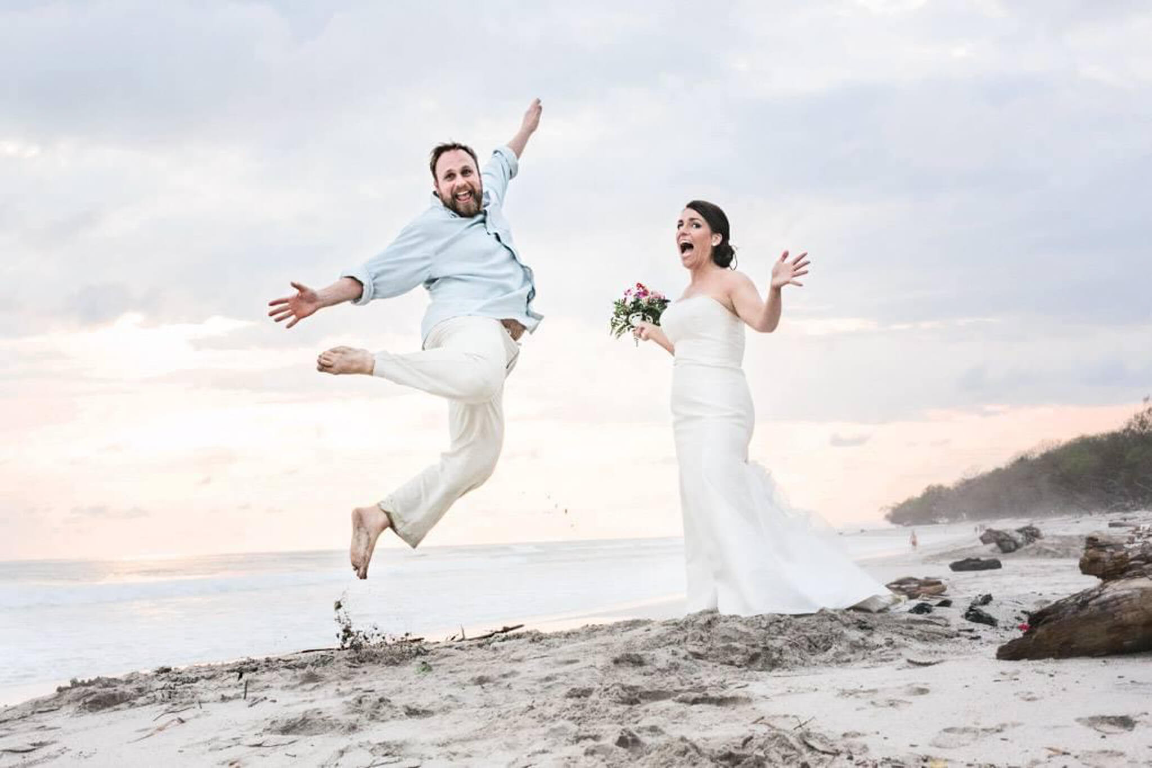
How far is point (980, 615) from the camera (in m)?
5.89
